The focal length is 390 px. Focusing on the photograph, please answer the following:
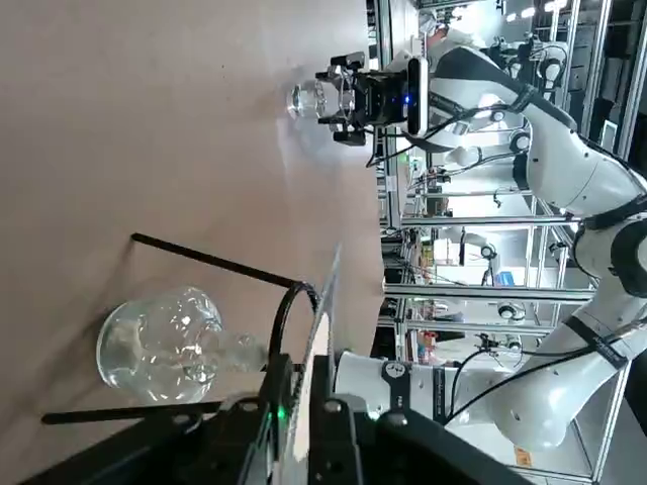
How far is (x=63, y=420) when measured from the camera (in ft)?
0.693

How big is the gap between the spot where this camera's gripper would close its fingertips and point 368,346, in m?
1.023

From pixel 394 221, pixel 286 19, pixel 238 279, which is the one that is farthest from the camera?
pixel 394 221

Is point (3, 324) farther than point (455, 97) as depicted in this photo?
No

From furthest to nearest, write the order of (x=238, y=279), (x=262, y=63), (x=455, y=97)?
(x=455, y=97), (x=262, y=63), (x=238, y=279)

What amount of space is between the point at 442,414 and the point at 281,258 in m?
0.438

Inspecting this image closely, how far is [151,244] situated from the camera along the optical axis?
0.883 feet

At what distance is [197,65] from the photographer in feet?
1.105

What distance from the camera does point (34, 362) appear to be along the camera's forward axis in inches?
7.90

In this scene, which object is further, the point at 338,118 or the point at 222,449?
the point at 338,118

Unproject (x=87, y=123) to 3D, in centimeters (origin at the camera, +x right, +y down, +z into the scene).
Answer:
(-14.1, -7.4, 23.1)

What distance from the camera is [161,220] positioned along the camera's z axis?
29.4cm

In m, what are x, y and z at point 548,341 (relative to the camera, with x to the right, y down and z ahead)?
(0.404, 0.168, 0.704)

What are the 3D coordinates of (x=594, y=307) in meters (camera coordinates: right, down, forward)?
(0.475, 0.105, 0.684)

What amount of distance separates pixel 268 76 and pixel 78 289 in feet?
1.155

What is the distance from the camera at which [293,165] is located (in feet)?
1.848

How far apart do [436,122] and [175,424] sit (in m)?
0.679

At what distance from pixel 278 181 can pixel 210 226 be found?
0.562ft

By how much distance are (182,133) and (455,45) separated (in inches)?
20.93

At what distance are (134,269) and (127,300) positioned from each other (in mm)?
22

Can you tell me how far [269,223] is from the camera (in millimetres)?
482

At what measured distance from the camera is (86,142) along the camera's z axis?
0.230 m

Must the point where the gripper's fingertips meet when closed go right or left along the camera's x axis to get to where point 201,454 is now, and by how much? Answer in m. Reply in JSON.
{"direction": "left", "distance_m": 0.018}

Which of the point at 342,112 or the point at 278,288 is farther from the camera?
the point at 342,112

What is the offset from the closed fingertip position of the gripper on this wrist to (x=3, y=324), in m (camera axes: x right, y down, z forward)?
(-0.146, -0.014, 0.030)

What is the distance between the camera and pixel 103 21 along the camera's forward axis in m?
0.241

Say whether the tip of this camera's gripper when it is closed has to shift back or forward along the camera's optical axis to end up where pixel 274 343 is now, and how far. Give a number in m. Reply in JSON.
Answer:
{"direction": "forward", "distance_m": 0.041}
